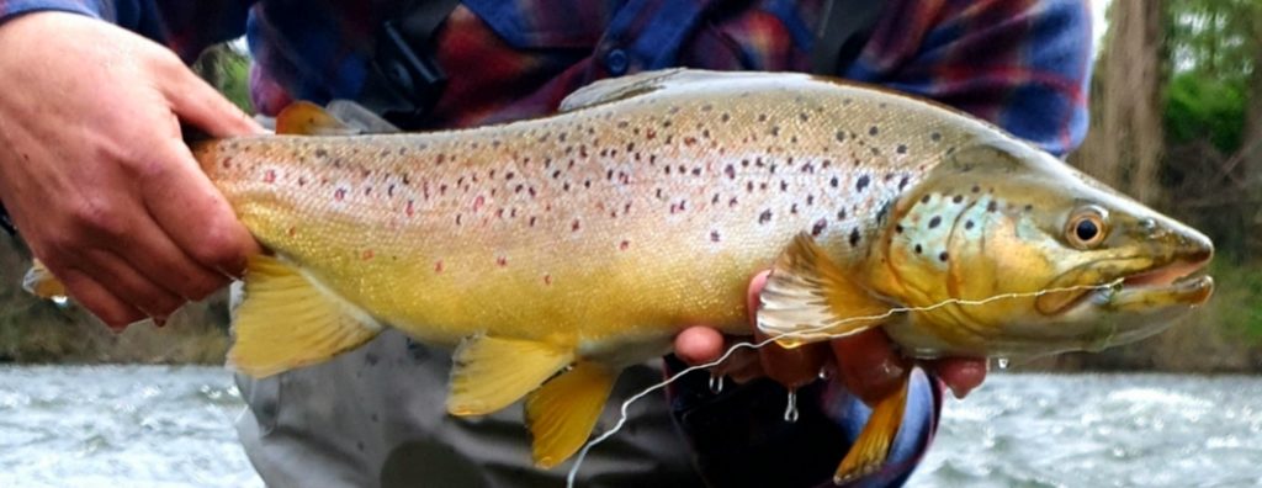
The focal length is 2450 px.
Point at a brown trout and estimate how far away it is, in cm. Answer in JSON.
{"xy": [687, 237], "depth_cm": 118.5}
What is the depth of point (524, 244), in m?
1.223
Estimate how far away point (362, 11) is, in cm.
150.2
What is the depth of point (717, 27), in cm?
144.3
